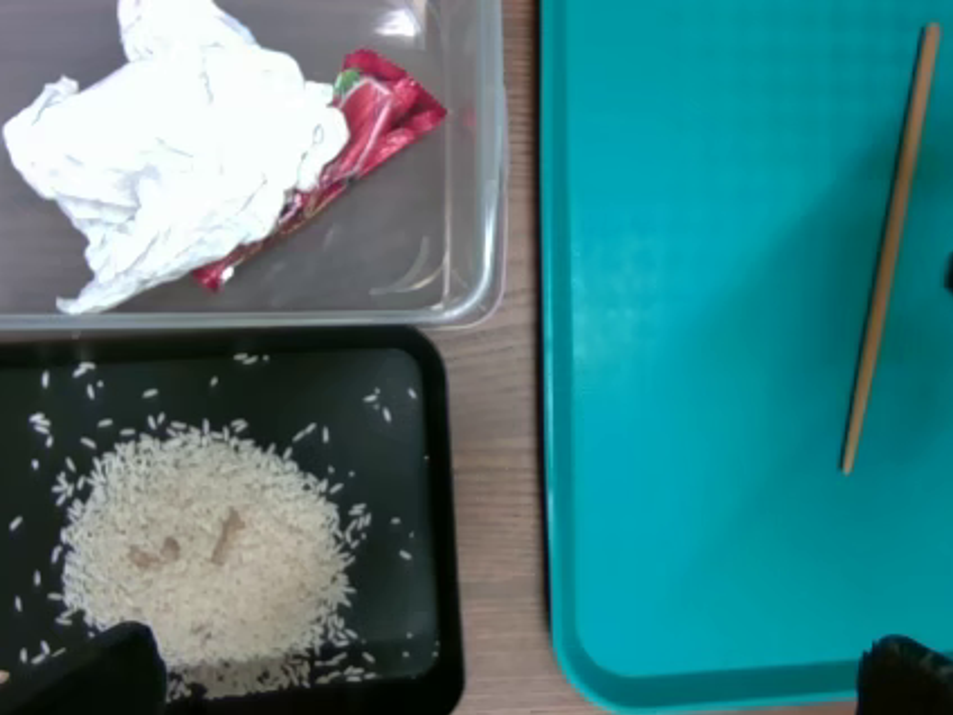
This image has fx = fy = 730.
The gap from the gripper tips to the chopstick at (913, 120) is around 404mm.
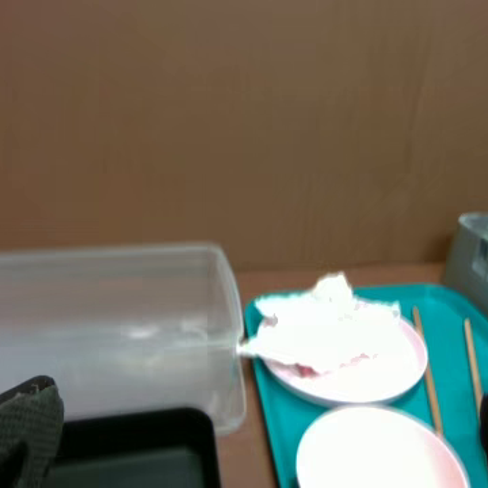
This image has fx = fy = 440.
The gap from the gripper tips to the tray at (289, 412) is around 350mm.
